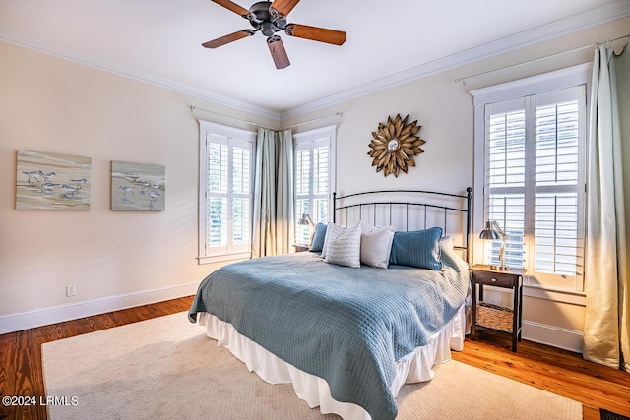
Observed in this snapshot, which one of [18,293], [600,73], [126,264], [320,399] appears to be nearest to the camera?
[320,399]

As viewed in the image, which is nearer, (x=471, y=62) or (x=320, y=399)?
(x=320, y=399)

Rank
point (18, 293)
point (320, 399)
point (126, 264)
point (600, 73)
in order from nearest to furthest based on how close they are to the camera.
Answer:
1. point (320, 399)
2. point (600, 73)
3. point (18, 293)
4. point (126, 264)

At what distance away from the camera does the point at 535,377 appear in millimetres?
2258

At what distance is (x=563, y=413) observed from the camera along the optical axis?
185cm

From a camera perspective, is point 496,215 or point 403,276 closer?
point 403,276

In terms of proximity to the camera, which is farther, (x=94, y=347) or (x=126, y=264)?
(x=126, y=264)

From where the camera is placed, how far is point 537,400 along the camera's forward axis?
1973 mm

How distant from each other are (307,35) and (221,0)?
0.66m

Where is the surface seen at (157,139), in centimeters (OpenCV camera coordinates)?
(-202, -91, 396)

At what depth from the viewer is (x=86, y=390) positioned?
6.70ft

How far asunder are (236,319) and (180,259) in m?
2.20

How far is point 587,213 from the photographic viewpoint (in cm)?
255

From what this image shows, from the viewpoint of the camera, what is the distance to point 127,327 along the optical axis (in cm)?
314

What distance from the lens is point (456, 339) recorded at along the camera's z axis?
8.74 ft

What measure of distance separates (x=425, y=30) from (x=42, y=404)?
4.04 m

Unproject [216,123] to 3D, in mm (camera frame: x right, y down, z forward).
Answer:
(-1450, -1269, 4535)

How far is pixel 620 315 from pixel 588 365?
46cm

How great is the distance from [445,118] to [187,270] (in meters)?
3.80

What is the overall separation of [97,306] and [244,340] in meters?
2.20

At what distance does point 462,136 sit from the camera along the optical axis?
3.29 meters

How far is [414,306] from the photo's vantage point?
2078 mm

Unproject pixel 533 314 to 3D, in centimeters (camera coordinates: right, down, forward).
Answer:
(202, 97, 287)
